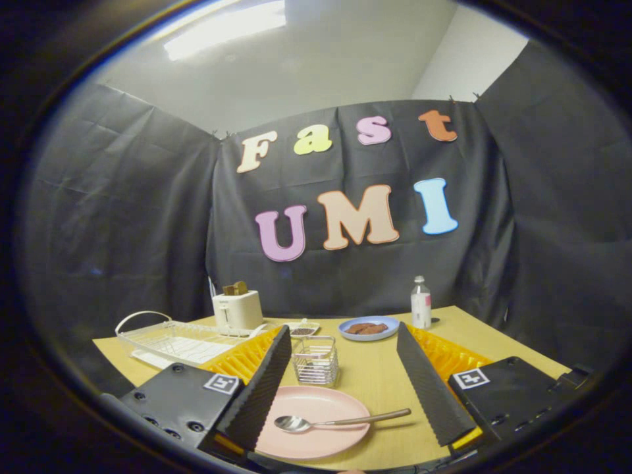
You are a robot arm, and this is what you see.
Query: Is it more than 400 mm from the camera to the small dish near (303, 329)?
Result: yes
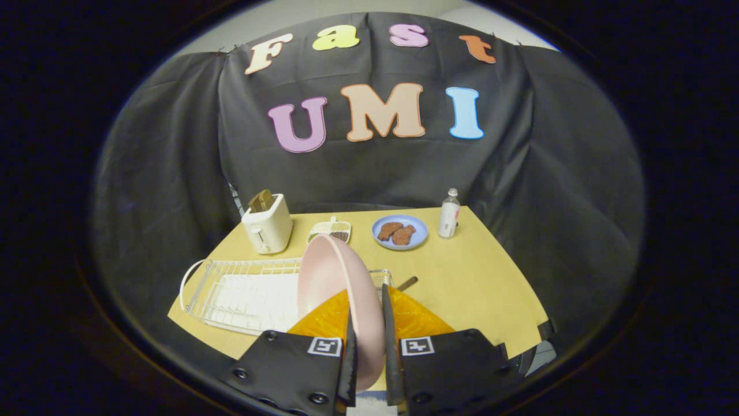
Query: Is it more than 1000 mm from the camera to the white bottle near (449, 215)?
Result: no
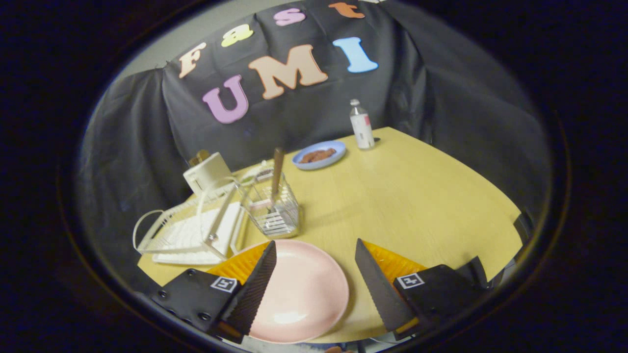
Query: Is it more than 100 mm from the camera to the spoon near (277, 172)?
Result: yes
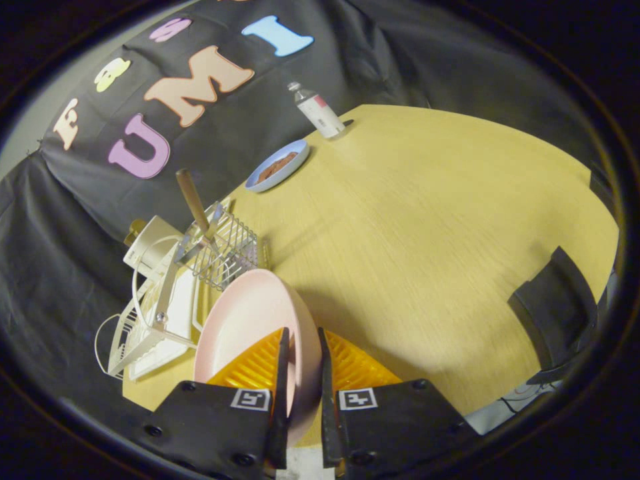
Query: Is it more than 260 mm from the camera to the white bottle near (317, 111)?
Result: yes
